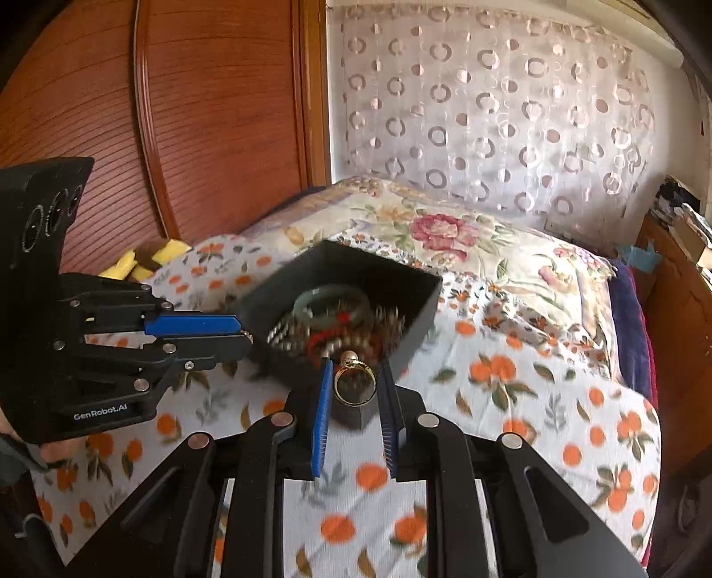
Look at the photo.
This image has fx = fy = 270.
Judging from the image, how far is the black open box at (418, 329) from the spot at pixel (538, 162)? My estimate is 184 centimeters.
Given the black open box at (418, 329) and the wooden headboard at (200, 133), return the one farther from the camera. The wooden headboard, it's more distant.
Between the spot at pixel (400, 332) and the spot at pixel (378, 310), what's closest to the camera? The spot at pixel (400, 332) is closer to the camera.
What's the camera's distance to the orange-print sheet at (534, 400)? 18 centimeters or so.
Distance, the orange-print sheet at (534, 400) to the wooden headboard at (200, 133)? It comes to 105 centimeters.
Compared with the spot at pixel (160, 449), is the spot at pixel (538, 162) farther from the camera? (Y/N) Y
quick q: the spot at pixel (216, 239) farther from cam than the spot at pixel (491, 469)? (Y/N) Y
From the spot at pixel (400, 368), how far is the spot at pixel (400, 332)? It's about 3 centimeters.
